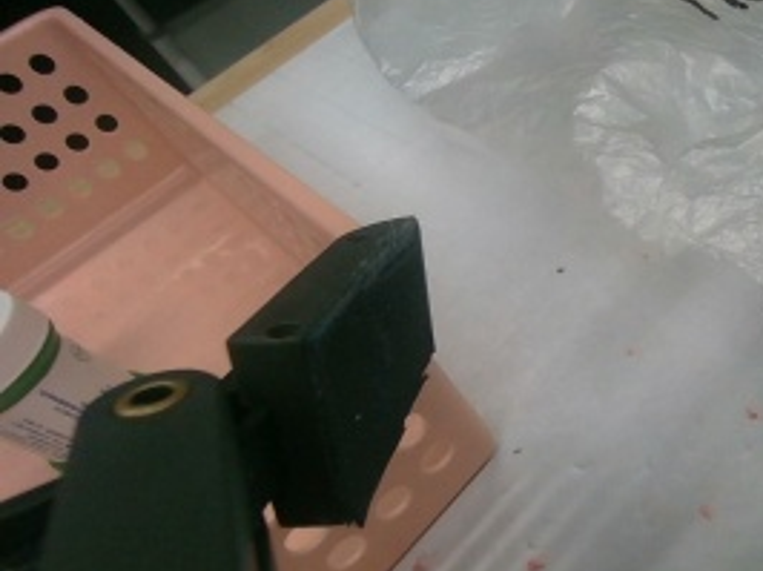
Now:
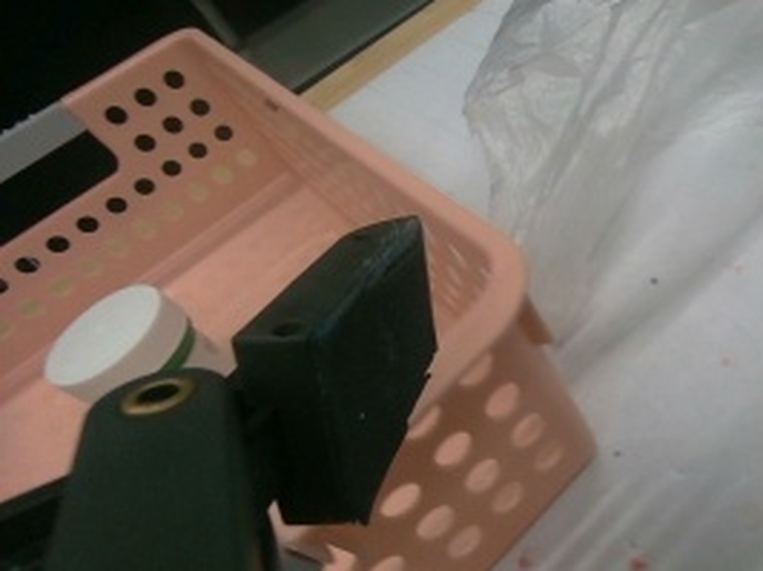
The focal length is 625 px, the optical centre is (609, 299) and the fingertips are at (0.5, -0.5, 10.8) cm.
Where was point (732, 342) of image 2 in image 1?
[637, 332]
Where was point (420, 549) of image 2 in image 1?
[295, 563]
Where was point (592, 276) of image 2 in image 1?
[495, 267]
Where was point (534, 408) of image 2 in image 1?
[424, 408]
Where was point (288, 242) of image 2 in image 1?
[189, 241]
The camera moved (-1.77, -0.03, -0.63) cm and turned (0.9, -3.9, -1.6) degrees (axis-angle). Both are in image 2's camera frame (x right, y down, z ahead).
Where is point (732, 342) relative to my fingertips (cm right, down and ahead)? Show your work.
Match in image 1: (637, 332)
Lens distortion: small
With the camera's turn undone = (637, 332) rotated by (-0.9, 3.9, 1.6) degrees = (679, 343)
Parallax in x = 679 - 732 = -53 px
Pixels from centre = 679 - 609 = 70 px
Depth = (focal length × move right - pixels from centre × move ahead) / parallax = (625 × (-1.77) - 70 × (-0.63)) / (-53) = (-1106.25 - (-44.1)) / (-53) = -1062.15 / (-53) = 20.0 cm
Right of the camera = (x - centre x) × depth / focal length = (732 - 609) × 20.0 / 625 = 3.9 cm
Down from the camera = (y - centre y) × depth / focal length = (342 - 299) × 20.0 / 625 = 1.4 cm
Offset = (right, down, depth) - fingertips = (3.9, 1.4, 20.0) - (0.5, -0.5, 10.8) = (3.4, 1.9, 9.2) cm
If I closed now, would that point be between the fingertips? no
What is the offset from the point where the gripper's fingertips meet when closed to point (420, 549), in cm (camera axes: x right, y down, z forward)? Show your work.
Match in image 1: (295, 563)
Lens distortion: small
With the camera's turn undone = (295, 563) rotated by (-0.9, 3.9, 1.6) degrees = (338, 558)
Parallax in x = 338 - 420 = -82 px
Pixels from centre = 338 - 609 = -271 px
Depth = (focal length × move right - pixels from centre × move ahead) / parallax = (625 × (-1.77) - (-271) × (-0.63)) / (-82) = (-1106.25 - 170.73) / (-82) = -1276.98 / (-82) = 15.6 cm
Right of the camera = (x - centre x) × depth / focal length = (420 - 609) × 15.6 / 625 = -4.7 cm
Down from the camera = (y - centre y) × depth / focal length = (549 - 299) × 15.6 / 625 = 6.2 cm
Offset = (right, down, depth) - fingertips = (-4.7, 6.2, 15.6) - (0.5, -0.5, 10.8) = (-5.2, 6.7, 4.8) cm
If I closed now, would that point be between the fingertips? no
